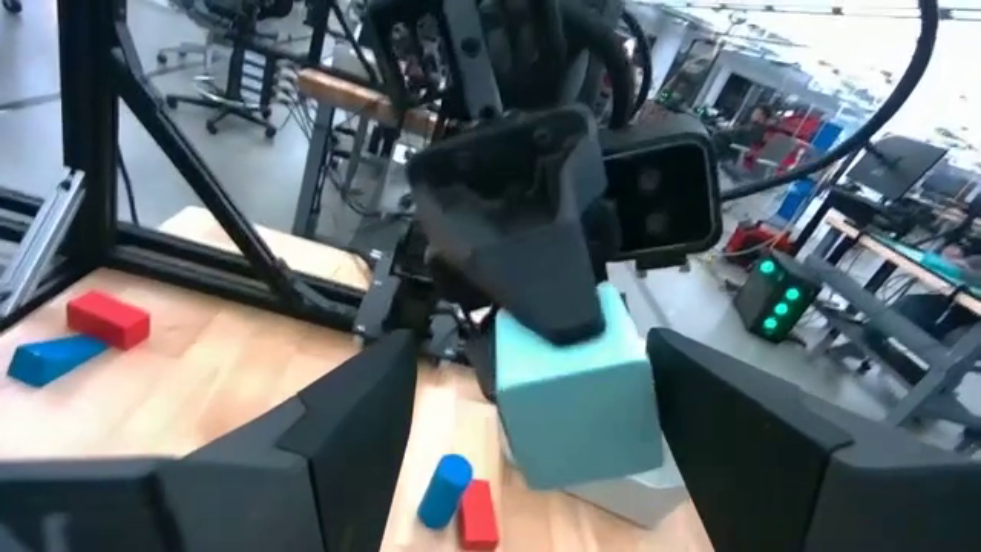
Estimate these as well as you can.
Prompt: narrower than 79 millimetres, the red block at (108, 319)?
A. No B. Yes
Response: B

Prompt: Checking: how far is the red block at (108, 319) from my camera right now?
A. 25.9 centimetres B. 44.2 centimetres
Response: B

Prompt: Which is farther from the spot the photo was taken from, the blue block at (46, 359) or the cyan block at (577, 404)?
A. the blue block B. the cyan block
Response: A

